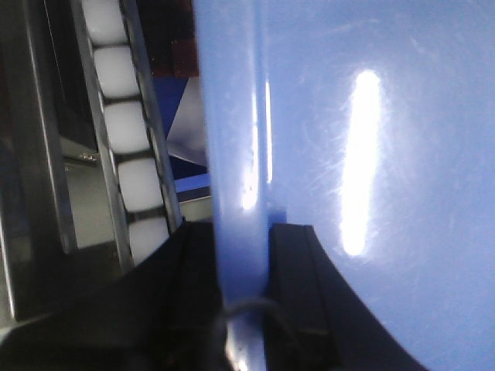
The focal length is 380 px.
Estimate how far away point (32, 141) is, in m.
0.227
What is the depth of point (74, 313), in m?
0.065
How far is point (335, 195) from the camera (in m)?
0.143
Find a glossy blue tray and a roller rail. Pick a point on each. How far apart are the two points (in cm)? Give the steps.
Glossy blue tray: at (386, 154), depth ≈ 14.4 cm
Roller rail: at (127, 131), depth ≈ 22.3 cm
Difference across the image ≈ 12.1 cm
Depth difference = 22.3 - 14.4 = 7.9 cm
Straight-line distance = √(difference across the image² + depth difference²) = √(12.1² + 7.9²) = 14.5 cm
